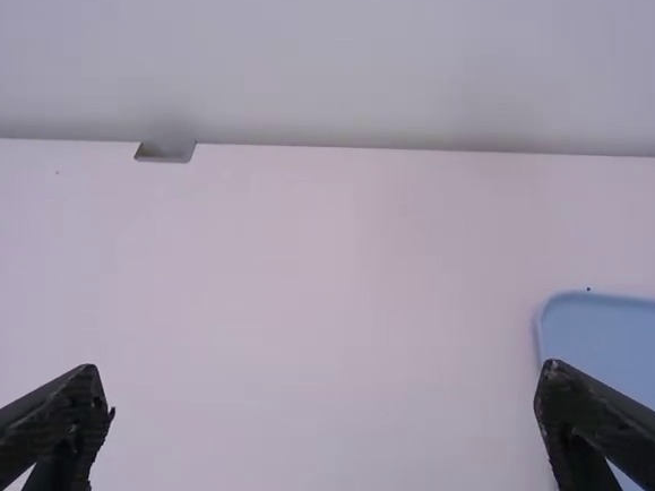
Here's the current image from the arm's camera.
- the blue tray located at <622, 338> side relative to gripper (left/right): right
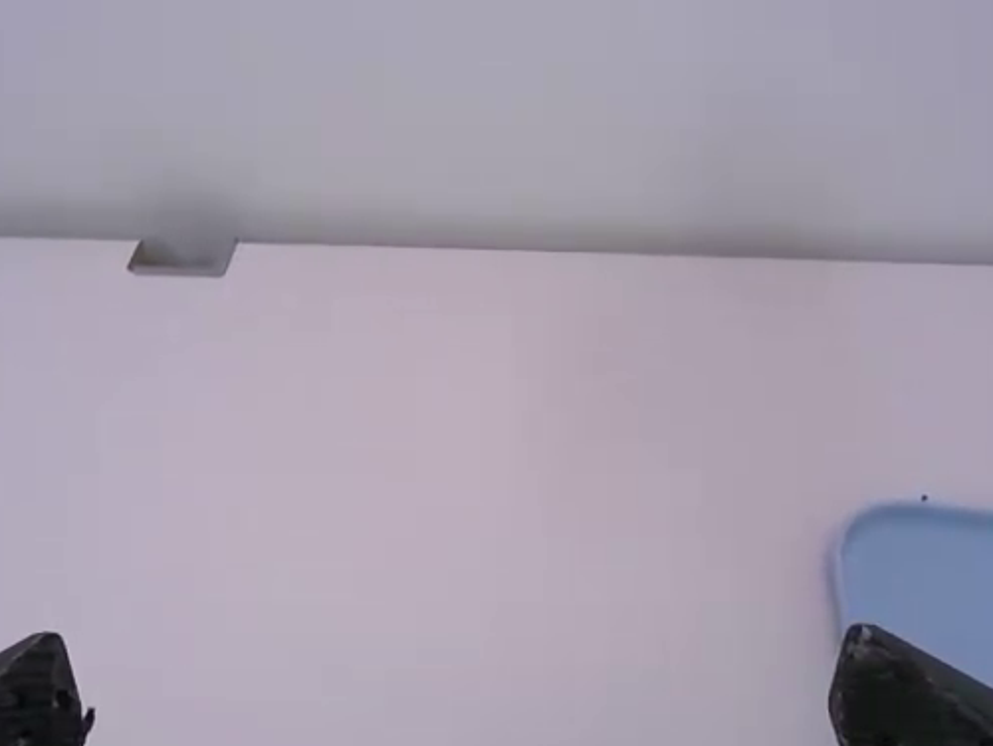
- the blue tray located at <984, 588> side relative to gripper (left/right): right
